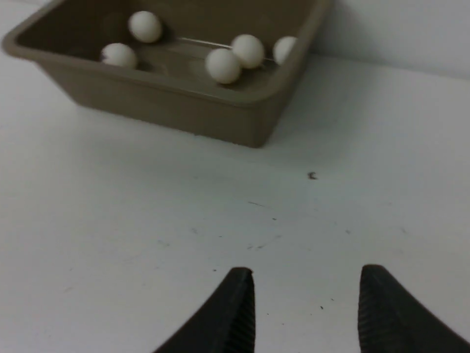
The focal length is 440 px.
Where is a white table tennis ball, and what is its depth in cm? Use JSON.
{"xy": [248, 49], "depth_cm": 53.6}
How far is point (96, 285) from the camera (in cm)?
36.9
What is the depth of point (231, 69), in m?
0.521
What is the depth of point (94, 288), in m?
0.367
